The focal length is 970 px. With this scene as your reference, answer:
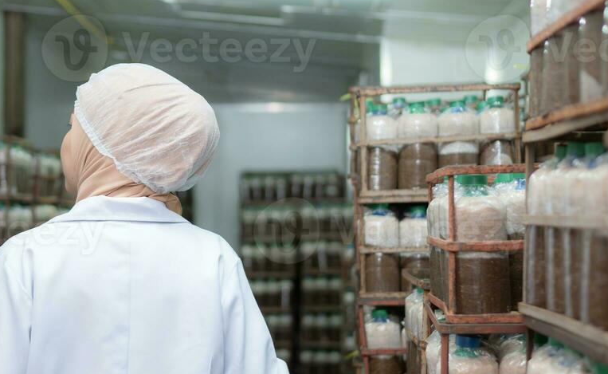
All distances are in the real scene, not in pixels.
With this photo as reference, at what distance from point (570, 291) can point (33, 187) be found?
6.65m

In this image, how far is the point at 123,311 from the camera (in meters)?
2.66

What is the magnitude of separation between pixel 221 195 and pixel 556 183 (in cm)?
1102

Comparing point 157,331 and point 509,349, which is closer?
point 157,331

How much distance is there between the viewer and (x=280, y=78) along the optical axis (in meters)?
13.9

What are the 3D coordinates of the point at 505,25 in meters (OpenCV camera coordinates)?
(1.68, -1.35, 8.63)

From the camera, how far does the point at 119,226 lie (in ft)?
8.92

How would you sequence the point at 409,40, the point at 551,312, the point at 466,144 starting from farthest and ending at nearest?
the point at 409,40, the point at 466,144, the point at 551,312

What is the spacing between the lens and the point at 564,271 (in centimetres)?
249

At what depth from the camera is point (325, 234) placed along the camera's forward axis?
12128 millimetres

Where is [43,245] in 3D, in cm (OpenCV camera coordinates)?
(-71, 16, 261)

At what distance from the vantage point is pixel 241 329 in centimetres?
281

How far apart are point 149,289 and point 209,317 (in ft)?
0.63

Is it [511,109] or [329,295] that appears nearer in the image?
[511,109]

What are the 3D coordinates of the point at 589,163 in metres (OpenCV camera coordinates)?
(0.67, -0.05, 2.42)

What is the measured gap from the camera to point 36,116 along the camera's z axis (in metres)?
12.2

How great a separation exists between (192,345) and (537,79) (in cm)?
120

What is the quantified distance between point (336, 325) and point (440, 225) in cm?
826

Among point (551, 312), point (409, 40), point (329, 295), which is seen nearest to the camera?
point (551, 312)

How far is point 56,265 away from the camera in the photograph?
2597 mm

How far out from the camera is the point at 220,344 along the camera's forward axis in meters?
2.75

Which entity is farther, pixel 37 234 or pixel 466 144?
pixel 466 144

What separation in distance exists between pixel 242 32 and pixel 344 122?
8.64 feet
